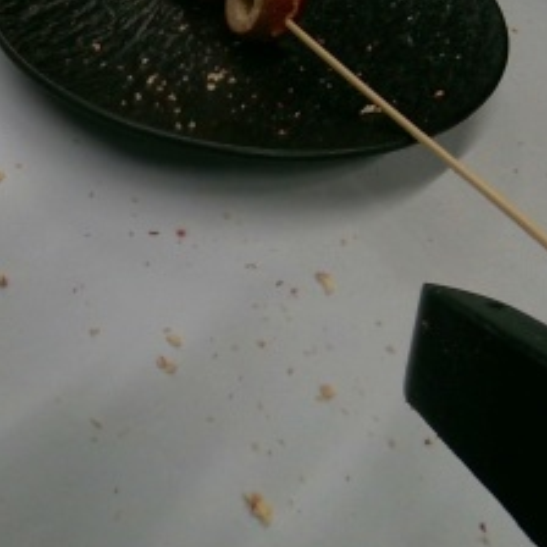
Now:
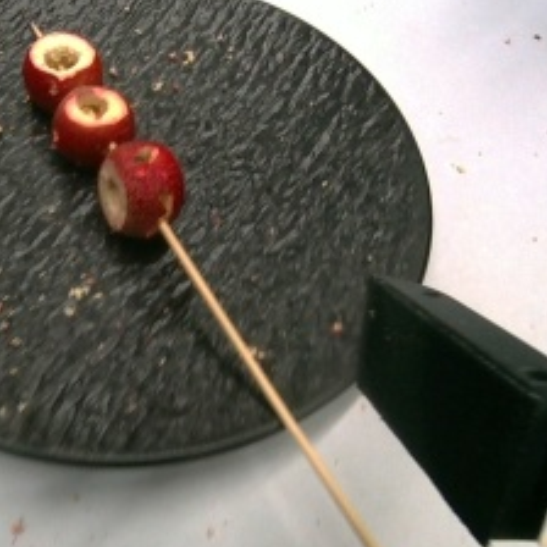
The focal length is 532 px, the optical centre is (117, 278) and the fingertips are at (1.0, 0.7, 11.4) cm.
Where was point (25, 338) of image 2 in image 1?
[178, 98]
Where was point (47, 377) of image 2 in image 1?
[204, 117]
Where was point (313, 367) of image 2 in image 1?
[423, 114]
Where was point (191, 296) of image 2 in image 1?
[312, 81]
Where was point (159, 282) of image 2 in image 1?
[282, 74]
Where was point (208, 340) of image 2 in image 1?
[330, 106]
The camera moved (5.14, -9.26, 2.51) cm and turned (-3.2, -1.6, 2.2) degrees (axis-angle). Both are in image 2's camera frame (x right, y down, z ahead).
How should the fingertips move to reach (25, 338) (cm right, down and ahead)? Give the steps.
Same point in image 1: (178, 98)
Lens distortion: small
Without the rotation = (178, 98) rotated by (3.2, 1.6, -2.2) degrees = (187, 61)
Disparity in y = 61 − 338 = -277 px
Pixels from centre = 61 − 278 = -217 px
Depth = (focal length × move down − pixels from centre × move ahead) ÷ disparity = (532 × (-9.26) − (-217) × 2.51) ÷ (-277) = (-4926.32 − (-544.67)) ÷ (-277) = -4381.65 ÷ (-277) = 15.8 cm
Right of the camera = (x − centre x) × depth ÷ focal length = (25 − 117) × 15.8 ÷ 532 = -2.7 cm
Down from the camera = (y − centre y) × depth ÷ focal length = (338 − 278) × 15.8 ÷ 532 = 1.8 cm
From the fingertips = (right, down, depth) − fingertips = (-2.7, 1.8, 15.8) − (1.0, 0.7, 11.4) = (-3.7, 1.1, 4.4) cm
Between the fingers? no
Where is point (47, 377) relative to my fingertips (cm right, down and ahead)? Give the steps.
Same point in image 1: (204, 117)
Lens distortion: small
Without the rotation = (204, 117) rotated by (3.2, 1.6, -2.2) degrees = (214, 79)
Disparity in y = 79 − 377 = -298 px
Pixels from centre = 79 − 278 = -199 px
Depth = (focal length × move down − pixels from centre × move ahead) ÷ disparity = (532 × (-9.26) − (-199) × 2.51) ÷ (-298) = (-4926.32 − (-499.49)) ÷ (-298) = -4426.83 ÷ (-298) = 14.9 cm
Right of the camera = (x − centre x) × depth ÷ focal length = (47 − 117) × 14.9 ÷ 532 = -2.0 cm
Down from the camera = (y − centre y) × depth ÷ focal length = (377 − 278) × 14.9 ÷ 532 = 2.8 cm
From the fingertips = (right, down, depth) − fingertips = (-2.0, 2.8, 14.9) − (1.0, 0.7, 11.4) = (-3.0, 2.1, 3.5) cm
Between the fingers? no
